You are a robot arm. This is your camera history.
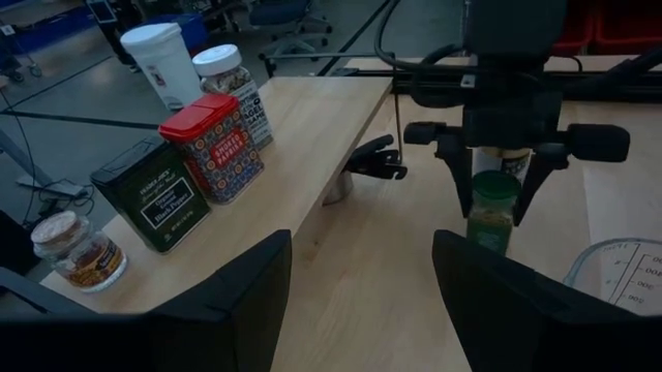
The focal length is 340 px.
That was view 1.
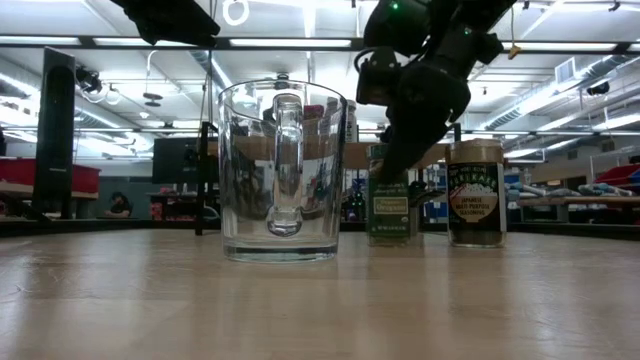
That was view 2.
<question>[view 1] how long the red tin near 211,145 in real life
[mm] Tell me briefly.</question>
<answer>I'd guess 89 millimeters.</answer>
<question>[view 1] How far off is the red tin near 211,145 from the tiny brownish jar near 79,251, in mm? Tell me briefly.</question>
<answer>Roughly 128 millimeters in a straight line.</answer>
